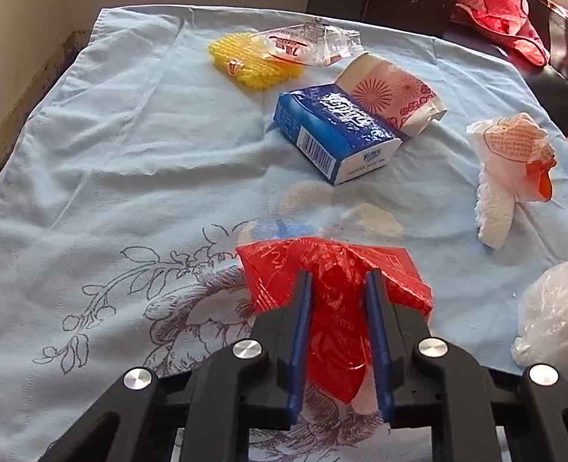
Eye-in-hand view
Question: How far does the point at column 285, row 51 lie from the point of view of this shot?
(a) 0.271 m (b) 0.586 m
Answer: a

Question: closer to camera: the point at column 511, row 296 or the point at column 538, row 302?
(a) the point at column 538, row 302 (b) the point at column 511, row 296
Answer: a

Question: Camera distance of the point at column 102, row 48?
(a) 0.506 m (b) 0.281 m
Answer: b

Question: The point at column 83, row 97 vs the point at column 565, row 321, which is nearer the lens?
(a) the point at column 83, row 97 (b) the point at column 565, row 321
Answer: b

